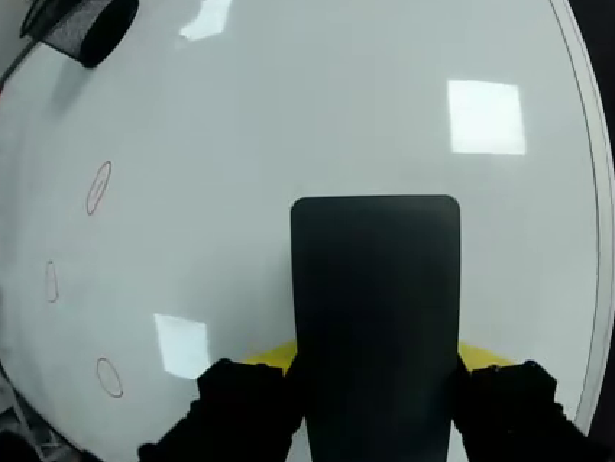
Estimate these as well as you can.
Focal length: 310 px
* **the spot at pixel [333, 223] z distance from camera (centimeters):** 8
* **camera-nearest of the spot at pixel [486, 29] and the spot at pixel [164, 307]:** spot at pixel [486, 29]
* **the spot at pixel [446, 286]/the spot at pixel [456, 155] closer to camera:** spot at pixel [446, 286]
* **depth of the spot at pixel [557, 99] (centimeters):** 12
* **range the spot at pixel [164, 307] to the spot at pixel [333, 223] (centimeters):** 15
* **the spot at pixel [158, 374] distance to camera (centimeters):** 18
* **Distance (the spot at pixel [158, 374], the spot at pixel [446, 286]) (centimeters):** 20
